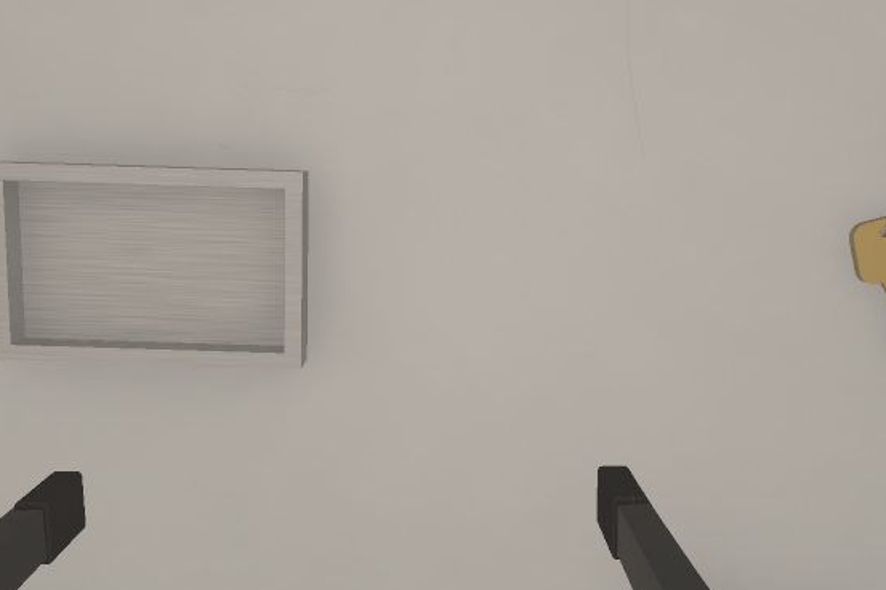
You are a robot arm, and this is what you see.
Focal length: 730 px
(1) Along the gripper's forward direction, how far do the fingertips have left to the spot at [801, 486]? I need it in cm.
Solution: 9.1
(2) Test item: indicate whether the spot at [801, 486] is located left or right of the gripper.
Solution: right
